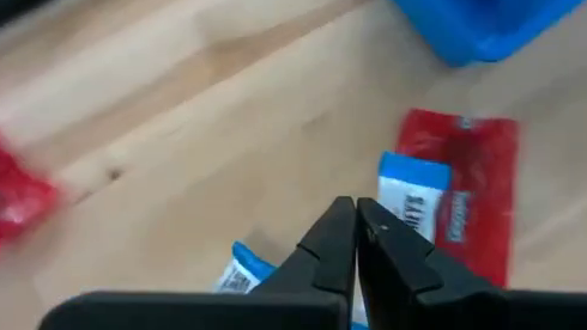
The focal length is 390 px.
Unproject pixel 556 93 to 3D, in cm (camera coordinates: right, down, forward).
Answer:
(13.7, -3.7, 19.0)

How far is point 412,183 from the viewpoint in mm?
184

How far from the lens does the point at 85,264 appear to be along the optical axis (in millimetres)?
218

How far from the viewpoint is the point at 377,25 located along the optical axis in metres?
0.21

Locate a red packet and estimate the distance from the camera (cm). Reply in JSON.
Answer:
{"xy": [472, 182], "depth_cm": 18.8}

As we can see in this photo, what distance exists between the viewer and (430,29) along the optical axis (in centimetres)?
17.5

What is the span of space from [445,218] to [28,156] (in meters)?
0.23

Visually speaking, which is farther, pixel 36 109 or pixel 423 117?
pixel 36 109

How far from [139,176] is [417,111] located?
0.503 feet

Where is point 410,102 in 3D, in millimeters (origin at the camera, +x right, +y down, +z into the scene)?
(62, -33, 200)

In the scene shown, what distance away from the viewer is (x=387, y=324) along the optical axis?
7.3 centimetres

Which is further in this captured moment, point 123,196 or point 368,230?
point 123,196

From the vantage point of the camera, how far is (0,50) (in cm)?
23.6

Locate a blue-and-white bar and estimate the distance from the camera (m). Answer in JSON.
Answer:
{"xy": [415, 203], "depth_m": 0.182}

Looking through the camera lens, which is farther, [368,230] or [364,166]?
[364,166]

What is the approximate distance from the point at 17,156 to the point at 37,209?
0.04m

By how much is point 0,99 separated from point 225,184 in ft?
0.47

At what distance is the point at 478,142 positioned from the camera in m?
0.19

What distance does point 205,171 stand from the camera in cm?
21.3
